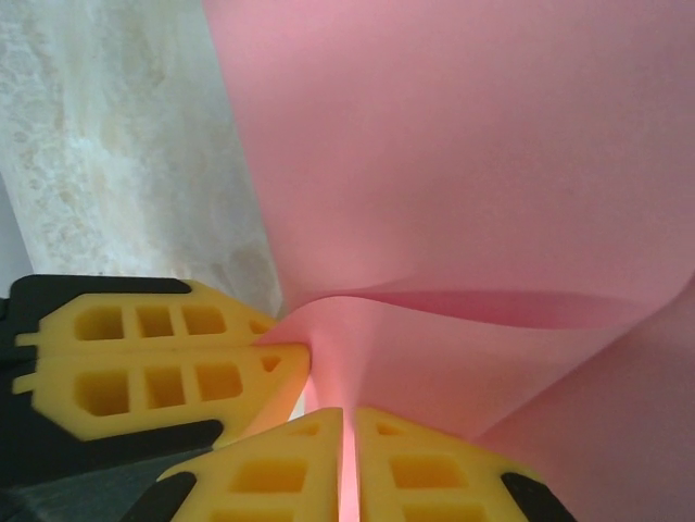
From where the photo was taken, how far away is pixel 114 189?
0.685 ft

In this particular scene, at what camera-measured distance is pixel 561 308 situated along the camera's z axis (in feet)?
0.23

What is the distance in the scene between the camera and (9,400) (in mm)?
73

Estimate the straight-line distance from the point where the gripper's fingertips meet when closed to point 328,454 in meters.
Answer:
0.03

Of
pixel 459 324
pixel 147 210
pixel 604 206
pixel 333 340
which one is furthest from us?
pixel 147 210

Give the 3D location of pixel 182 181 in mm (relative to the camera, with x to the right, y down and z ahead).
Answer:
(-59, -30, 152)

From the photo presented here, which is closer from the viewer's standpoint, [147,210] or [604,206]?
[604,206]

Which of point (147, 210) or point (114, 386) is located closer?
point (114, 386)

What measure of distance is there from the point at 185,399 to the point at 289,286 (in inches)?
1.72

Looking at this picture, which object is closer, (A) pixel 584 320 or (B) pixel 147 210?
(A) pixel 584 320

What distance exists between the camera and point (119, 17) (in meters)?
0.15

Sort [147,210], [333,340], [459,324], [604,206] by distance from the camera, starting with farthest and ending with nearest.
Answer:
[147,210] > [333,340] > [459,324] > [604,206]

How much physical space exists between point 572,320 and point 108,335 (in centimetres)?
9.5

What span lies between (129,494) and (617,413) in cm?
8.5

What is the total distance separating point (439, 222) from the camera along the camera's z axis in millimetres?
82

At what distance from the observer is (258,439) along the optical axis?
74mm

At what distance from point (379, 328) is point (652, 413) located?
0.05 m

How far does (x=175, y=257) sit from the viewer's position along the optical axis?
17.6cm

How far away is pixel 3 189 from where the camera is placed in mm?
509

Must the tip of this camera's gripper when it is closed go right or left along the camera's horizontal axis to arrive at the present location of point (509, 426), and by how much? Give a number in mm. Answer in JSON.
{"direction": "right", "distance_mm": 30}

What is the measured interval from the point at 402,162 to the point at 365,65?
21 mm

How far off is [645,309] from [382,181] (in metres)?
0.05

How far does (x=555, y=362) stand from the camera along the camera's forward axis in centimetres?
7.1

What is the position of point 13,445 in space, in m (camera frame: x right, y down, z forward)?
(-0.054, 0.029, 0.068)

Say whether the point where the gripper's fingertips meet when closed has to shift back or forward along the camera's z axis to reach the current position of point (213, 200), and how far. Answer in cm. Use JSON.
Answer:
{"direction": "forward", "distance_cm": 4.6}

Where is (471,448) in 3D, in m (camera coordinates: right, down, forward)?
(0.021, 0.030, 0.070)

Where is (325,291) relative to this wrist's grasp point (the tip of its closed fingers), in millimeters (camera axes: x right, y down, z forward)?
(-7, -28, 19)
